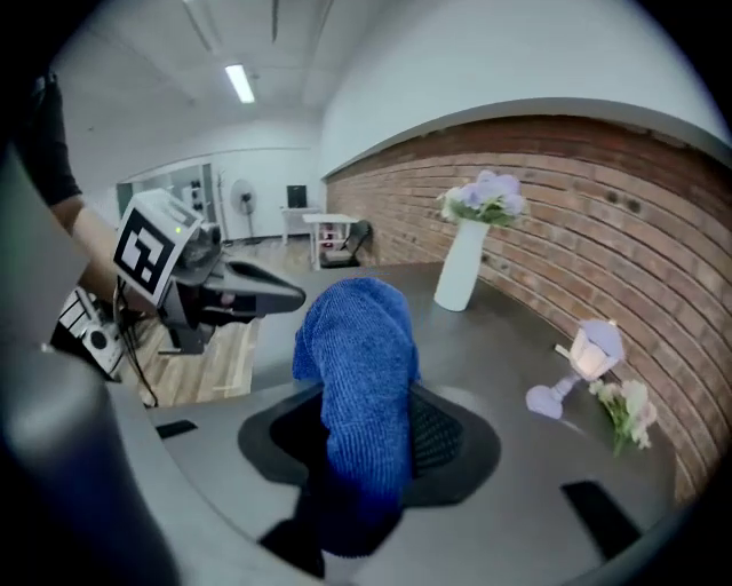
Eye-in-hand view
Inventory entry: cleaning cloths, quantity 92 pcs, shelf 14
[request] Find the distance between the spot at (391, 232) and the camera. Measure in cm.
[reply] 129.1
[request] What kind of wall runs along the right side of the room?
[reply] A brick wall
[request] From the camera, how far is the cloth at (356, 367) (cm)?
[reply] 8.1
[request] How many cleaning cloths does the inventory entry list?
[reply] The entry lists 92 pcs of cleaning cloths.
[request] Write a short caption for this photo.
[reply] A gripper holds a blue cloth above a dark table decorated with flowers and a small lamp.
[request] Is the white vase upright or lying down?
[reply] Upright
